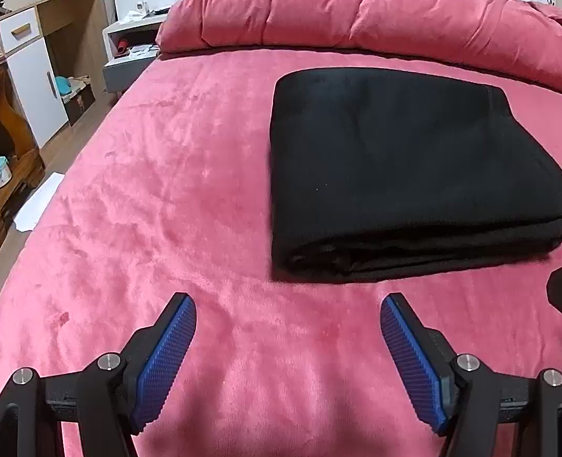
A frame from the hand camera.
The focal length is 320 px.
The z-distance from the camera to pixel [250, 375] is 7.8 in.
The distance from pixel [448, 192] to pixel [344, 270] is 3.9 in.
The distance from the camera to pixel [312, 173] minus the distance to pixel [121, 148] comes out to -6.0 in.
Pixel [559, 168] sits 9.0 in from the camera.
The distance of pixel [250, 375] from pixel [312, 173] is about 5.8 in.
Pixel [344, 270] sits 9.3 in from the camera.
